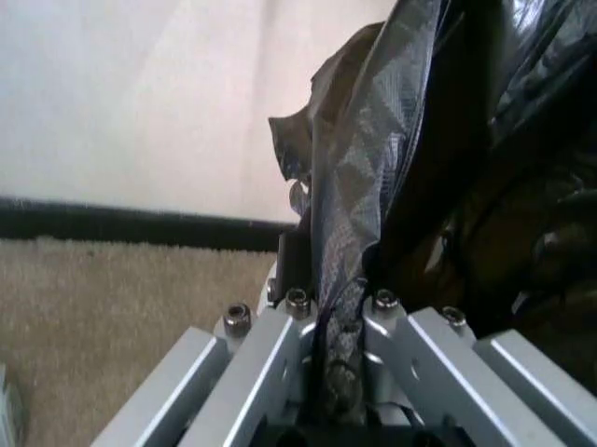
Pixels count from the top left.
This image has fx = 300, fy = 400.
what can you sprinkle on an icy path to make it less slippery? salt or grit
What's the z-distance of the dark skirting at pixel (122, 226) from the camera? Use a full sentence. Relative to the camera, the dark skirting at pixel (122, 226) sits at a depth of 42.6 centimeters.
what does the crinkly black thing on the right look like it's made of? thin, shiny plastic
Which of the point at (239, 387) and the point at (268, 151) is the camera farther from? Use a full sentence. Between the point at (239, 387) and the point at (268, 151), the greater distance from the camera belongs to the point at (268, 151).
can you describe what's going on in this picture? a metal gripper is holding the gathered end of a shiny black plastic bag, with the rest of it bunched up on the right. behind it there's a pale wall with a dark strip along the bottom, and a beige carpeted floor on the left.
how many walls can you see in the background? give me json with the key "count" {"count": 1}
